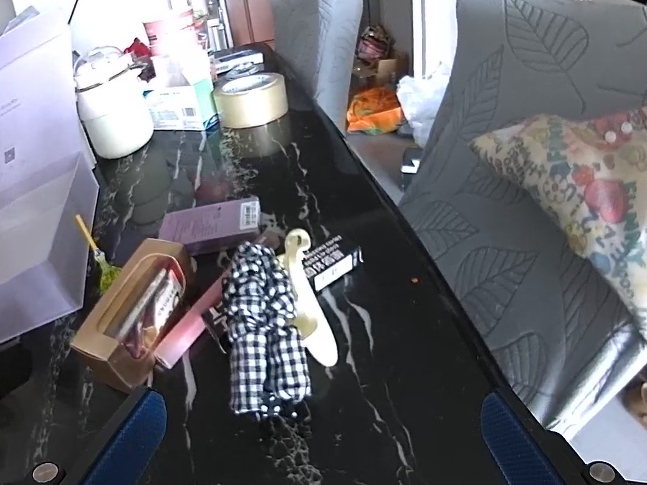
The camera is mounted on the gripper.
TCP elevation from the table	8 cm
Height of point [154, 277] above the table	4 cm
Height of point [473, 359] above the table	0 cm
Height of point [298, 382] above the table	3 cm
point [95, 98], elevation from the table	10 cm
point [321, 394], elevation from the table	0 cm
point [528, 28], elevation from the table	14 cm
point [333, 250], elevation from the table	2 cm
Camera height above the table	20 cm
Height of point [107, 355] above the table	4 cm
